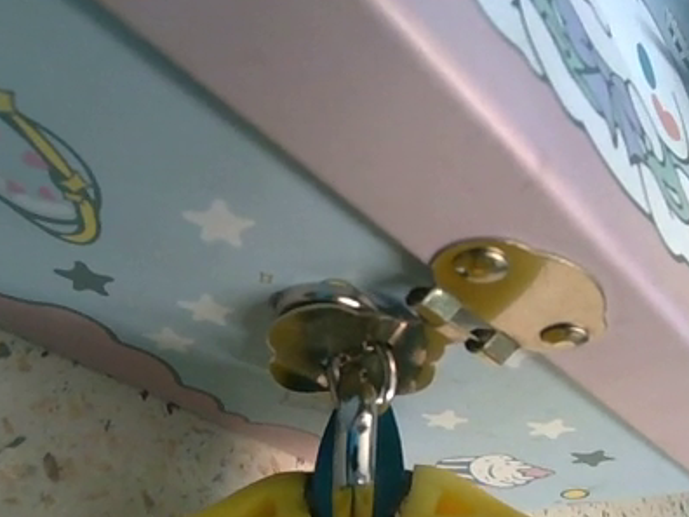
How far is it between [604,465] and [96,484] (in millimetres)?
79

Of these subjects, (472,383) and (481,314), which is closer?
(481,314)

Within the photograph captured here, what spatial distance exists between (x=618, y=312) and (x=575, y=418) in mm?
33

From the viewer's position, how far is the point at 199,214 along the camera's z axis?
0.066 meters

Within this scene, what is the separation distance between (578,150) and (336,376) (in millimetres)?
37

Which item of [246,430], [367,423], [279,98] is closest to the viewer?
[279,98]

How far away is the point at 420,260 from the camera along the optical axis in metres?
0.067

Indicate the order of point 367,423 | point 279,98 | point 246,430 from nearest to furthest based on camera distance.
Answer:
1. point 279,98
2. point 367,423
3. point 246,430

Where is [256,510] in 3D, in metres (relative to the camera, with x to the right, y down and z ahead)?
(-0.010, 0.030, 0.080)

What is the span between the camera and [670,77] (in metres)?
0.105

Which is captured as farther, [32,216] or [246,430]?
[246,430]

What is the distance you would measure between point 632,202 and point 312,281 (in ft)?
0.111

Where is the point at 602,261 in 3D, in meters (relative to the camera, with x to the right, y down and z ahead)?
(0.024, 0.000, 0.062)

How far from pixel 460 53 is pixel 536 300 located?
0.091ft

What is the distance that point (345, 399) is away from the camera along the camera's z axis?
0.077 meters

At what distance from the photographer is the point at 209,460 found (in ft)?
0.357

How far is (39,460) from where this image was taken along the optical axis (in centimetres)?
9.0

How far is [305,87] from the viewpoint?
4.9 cm

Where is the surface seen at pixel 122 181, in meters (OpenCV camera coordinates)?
(-0.021, -0.007, 0.063)

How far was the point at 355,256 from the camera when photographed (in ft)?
0.221

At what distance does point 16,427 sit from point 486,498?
61mm

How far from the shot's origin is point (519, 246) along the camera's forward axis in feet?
0.197

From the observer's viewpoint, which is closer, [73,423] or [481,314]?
[481,314]
